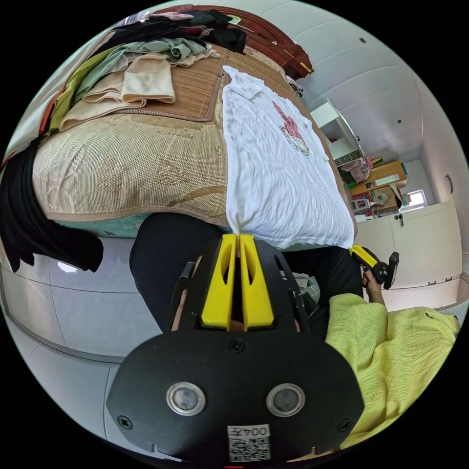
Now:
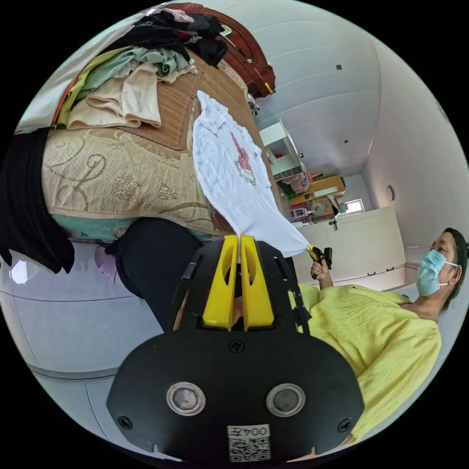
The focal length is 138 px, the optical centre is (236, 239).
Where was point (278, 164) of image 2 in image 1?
[334, 149]
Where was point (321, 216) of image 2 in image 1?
[384, 208]
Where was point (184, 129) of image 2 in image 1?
[211, 102]
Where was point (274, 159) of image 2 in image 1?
[330, 144]
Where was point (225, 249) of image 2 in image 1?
moved
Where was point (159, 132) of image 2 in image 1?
[174, 107]
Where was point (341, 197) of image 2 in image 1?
[403, 187]
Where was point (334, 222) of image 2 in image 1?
[400, 216]
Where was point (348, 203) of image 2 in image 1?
[411, 194]
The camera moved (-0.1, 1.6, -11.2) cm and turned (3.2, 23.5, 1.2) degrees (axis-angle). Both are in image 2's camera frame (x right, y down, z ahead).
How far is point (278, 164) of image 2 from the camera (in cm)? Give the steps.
In image 1: (334, 149)
Lens distortion: too large to triangulate
Depth ≈ 265.3 cm
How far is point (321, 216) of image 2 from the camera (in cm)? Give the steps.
In image 1: (384, 208)
Lens distortion: too large to triangulate
Depth ≈ 406.0 cm
